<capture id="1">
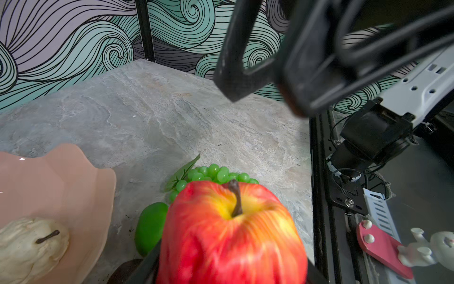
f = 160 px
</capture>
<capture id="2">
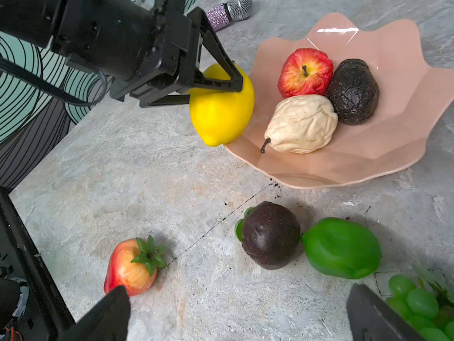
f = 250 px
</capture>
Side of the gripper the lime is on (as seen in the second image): right
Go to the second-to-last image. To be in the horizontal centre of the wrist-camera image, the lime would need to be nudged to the right.
